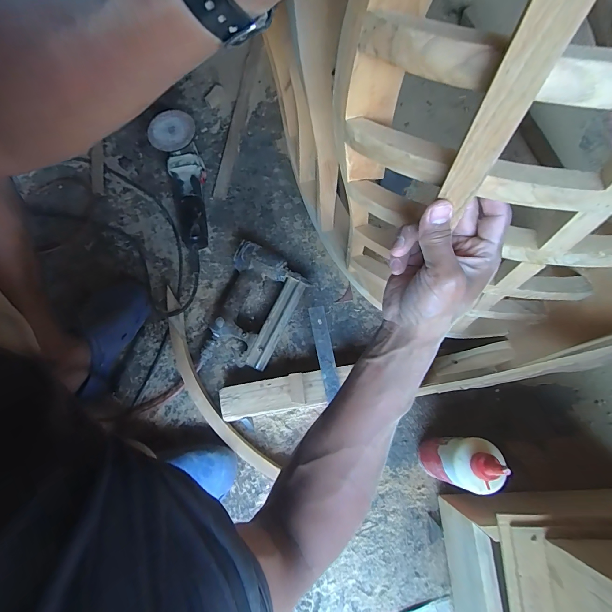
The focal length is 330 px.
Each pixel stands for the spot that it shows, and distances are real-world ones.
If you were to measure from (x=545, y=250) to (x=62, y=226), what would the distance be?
900 millimetres

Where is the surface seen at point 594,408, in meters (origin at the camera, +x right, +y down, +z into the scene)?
(0.519, 0.185, 0.603)

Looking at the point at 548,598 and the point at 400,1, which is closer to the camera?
the point at 400,1

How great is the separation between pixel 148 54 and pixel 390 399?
0.955ft

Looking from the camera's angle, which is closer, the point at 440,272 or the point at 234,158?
the point at 440,272

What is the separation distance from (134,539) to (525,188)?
336mm

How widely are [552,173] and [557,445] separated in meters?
0.571

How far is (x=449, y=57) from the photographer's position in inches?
7.74

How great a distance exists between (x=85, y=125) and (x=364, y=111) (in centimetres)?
20.2

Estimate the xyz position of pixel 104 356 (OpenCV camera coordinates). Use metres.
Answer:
(-0.371, 0.094, 0.616)

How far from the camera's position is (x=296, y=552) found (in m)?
0.286

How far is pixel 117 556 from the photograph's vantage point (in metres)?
0.171

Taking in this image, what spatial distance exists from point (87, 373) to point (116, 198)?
41.3cm

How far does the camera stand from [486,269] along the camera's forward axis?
0.897 feet

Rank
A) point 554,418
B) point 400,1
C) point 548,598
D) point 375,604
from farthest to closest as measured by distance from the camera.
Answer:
1. point 554,418
2. point 375,604
3. point 548,598
4. point 400,1

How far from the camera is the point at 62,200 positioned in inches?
31.27

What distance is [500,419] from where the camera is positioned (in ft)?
2.026

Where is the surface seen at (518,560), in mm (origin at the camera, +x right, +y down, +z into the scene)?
(258, 309, 406)

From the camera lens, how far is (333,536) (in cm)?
29.2

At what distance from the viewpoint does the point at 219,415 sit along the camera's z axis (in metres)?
0.607

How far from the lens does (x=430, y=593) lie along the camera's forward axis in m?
0.535

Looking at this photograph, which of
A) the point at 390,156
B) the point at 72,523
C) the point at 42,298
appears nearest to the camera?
the point at 72,523

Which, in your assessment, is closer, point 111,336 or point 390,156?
point 390,156
